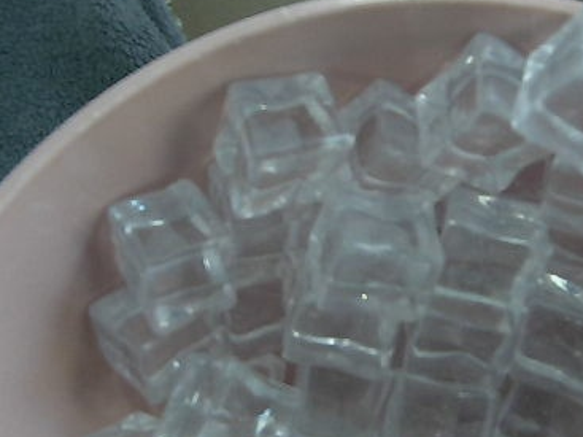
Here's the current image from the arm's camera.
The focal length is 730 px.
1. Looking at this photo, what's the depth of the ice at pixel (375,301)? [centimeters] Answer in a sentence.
In this image, the depth of the ice at pixel (375,301) is roughly 16.4 centimeters.
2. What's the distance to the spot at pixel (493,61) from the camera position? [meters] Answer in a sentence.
The distance from the camera to the spot at pixel (493,61) is 0.144 meters.
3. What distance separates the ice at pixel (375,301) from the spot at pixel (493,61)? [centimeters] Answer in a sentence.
Measured point to point, the ice at pixel (375,301) and the spot at pixel (493,61) are 5.8 centimeters apart.
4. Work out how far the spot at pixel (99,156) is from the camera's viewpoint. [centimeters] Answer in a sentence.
The camera is separated from the spot at pixel (99,156) by 14.3 centimeters.
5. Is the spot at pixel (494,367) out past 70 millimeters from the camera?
Yes
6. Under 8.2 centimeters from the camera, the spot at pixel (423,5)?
No
